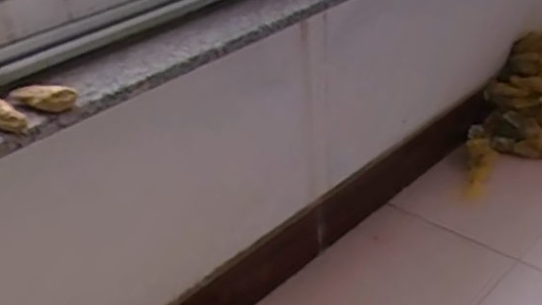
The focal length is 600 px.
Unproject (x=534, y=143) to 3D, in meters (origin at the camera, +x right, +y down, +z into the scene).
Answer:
(0.565, -0.019, 1.300)

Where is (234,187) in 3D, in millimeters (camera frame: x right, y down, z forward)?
(-65, 63, 1086)

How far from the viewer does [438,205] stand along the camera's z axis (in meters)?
1.262

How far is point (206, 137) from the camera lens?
1.028 meters

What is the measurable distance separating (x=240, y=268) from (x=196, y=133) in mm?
275

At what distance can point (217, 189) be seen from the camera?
1.085m

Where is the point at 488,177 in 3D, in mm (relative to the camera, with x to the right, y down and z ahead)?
(472, 54, 1312)

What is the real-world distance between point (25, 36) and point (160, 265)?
544 mm

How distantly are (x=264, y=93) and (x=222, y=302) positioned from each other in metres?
0.412

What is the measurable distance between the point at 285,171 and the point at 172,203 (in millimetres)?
217

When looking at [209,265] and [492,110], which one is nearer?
[209,265]

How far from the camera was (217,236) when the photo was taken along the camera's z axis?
110.8cm

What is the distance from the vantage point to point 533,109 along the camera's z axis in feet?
4.272

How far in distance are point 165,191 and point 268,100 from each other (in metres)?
0.241

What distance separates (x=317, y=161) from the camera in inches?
45.86

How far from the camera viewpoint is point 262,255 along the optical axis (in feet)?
3.674

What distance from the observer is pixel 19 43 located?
649mm

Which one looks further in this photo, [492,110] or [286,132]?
[492,110]

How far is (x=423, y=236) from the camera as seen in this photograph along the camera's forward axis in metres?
1.219

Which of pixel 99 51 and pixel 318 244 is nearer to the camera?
pixel 99 51

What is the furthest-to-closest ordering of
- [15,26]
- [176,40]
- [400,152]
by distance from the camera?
[400,152]
[176,40]
[15,26]

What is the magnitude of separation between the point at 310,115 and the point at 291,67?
0.318ft

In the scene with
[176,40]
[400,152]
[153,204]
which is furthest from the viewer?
[400,152]
